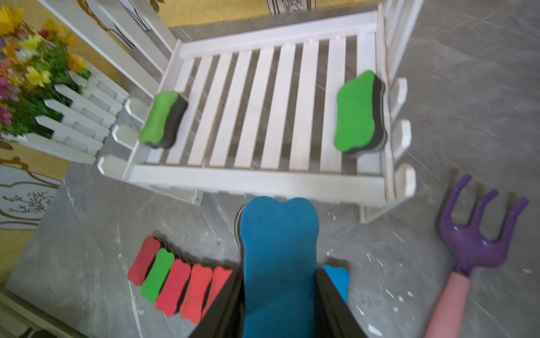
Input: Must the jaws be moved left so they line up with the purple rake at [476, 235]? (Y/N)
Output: N
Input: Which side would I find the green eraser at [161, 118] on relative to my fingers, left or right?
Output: left
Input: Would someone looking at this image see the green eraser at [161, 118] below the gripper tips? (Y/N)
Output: N
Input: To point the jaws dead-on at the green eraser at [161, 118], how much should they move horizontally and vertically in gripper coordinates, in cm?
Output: 14.3 centimeters left; 3.6 centimeters up
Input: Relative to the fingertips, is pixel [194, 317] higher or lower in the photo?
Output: lower
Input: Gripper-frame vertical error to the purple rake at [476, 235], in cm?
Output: 8.8 centimeters down
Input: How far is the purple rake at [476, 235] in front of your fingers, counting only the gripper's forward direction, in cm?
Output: roughly 12.0 centimeters
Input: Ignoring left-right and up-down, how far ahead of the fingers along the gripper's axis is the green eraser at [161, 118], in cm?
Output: roughly 17.3 centimeters
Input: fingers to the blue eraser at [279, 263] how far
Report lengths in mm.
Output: roughly 14 millimeters
